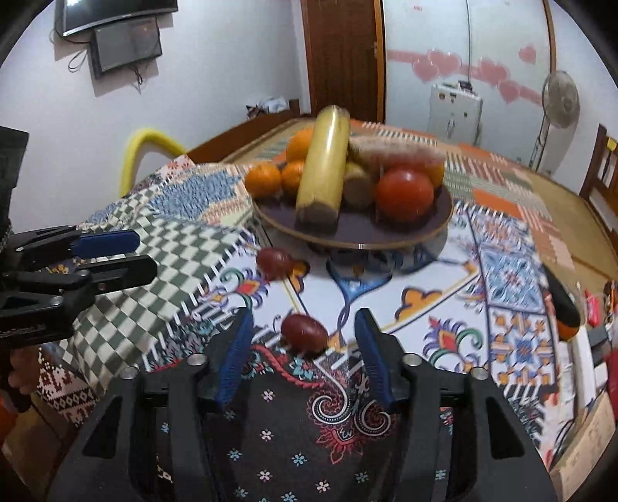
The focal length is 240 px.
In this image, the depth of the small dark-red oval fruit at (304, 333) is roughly 4.8 in.
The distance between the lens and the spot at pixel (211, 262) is 7.7 in.
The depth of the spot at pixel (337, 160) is 7.1 in.
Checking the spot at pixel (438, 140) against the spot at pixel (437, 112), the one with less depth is the spot at pixel (438, 140).
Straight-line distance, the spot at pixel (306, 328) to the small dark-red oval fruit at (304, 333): 0.1 in.
